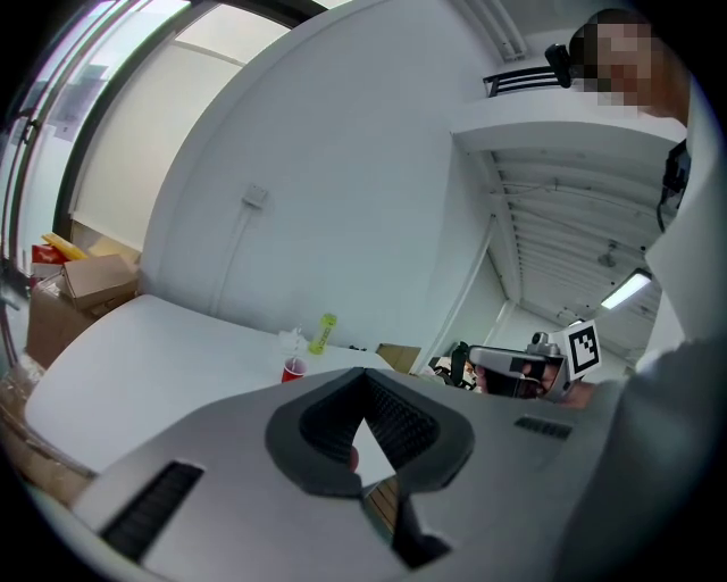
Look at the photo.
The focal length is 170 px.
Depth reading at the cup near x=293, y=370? 44.3 cm
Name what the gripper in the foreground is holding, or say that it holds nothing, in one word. Nothing
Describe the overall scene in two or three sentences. A fisheye view looks past a gripper with dark, textured fingers toward a white table against a white wall, with a red cup and a yellow-green item on the table. Cardboard boxes are piled by the windows on the left. On the right, a hand holds another device with a black-and-white square marker, and a person's pixelated face is at the upper right.
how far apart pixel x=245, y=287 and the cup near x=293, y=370 41.2 cm
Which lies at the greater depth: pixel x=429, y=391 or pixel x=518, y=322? pixel x=518, y=322
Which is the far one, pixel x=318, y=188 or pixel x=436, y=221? pixel x=436, y=221
